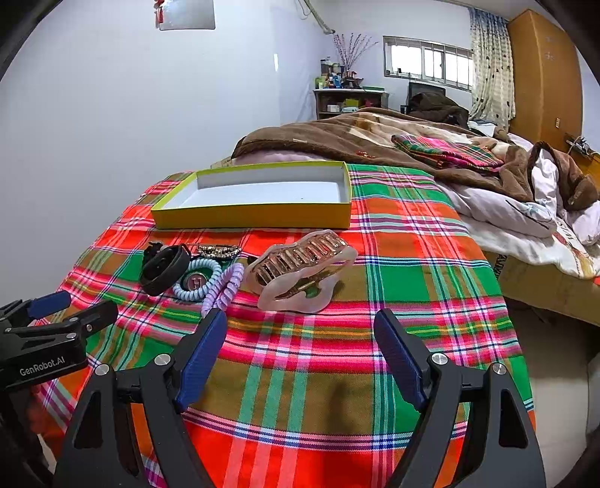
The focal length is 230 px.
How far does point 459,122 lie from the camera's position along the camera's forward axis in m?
1.61

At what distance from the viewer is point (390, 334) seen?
3.66 inches

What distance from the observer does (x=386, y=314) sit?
0.10 m

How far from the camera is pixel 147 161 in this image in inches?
33.61

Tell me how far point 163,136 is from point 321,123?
76.5cm

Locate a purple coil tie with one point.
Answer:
(222,286)

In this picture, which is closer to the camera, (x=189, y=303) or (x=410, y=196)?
(x=189, y=303)

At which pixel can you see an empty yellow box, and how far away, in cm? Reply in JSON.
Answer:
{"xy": [255, 218], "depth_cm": 27.0}

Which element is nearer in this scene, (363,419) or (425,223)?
(363,419)

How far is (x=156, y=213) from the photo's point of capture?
0.28m

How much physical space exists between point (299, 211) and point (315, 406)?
0.647 ft

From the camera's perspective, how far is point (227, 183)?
15.59 inches

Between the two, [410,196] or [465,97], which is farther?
[465,97]

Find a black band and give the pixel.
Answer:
(165, 268)

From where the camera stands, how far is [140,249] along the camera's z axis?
267 mm

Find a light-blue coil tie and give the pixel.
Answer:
(197, 283)

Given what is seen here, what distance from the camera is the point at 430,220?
26.4 cm

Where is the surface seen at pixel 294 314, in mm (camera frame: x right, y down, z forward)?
(-3, 49, 179)

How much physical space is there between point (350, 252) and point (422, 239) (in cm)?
11.8

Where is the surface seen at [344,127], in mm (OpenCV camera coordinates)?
(163, -438, 721)

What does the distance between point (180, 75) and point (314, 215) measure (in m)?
1.19
